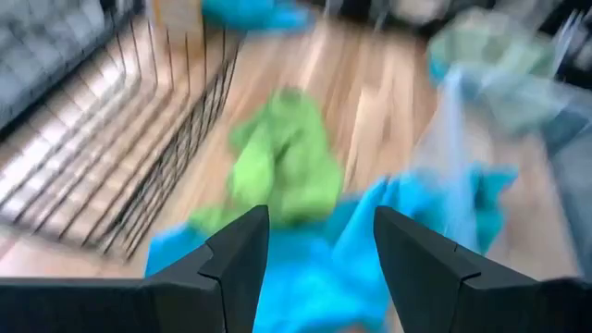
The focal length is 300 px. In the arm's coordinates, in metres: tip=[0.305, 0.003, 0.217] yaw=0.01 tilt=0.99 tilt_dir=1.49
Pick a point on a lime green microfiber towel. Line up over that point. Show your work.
Lime green microfiber towel: pixel (287, 175)
Spot straight below the gripper: (279, 323)
Gap right in the image ≈ 0.001 m
Gap up in the image ≈ 0.149 m
Image right, in the arm's axes = (cos(yaw), sin(yaw)) = (cos(0.01), sin(0.01)) = (1.000, 0.010)
Image up, in the arm's axes = (-sin(yaw), cos(yaw)) = (-0.010, 1.000)
Move = gap right * image right + gap up * image up = 0.001 * (1.000, 0.010) + 0.149 * (-0.010, 1.000) = (0.000, 0.149) m
Goal = tip + move = (0.305, 0.003) + (0.000, 0.149) = (0.305, 0.152) m
Distance to move = sqrt(0.000^2 + 0.149^2) = 0.149 m
Lined up already (within 0.02 m)? 0.149 >= 0.02, so no
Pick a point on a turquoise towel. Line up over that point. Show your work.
Turquoise towel: pixel (326, 295)
Spot straight below the gripper: (279, 323)
Gap right in the image ≈ 0.043 m
Gap up in the image ≈ 0.023 m
Image right, in the arm's axes = (cos(yaw), sin(yaw)) = (cos(0.01), sin(0.01)) = (1.000, 0.010)
Image up, in the arm's axes = (-sin(yaw), cos(yaw)) = (-0.010, 1.000)
Move = gap right * image right + gap up * image up = 0.043 * (1.000, 0.010) + 0.023 * (-0.010, 1.000) = (0.043, 0.023) m
Goal = tip + move = (0.305, 0.003) + (0.043, 0.023) = (0.348, 0.026) m
Distance to move = sqrt(0.043^2 + 0.023^2) = 0.049 m
Lined up already (within 0.02 m)? 0.049 >= 0.02, so no
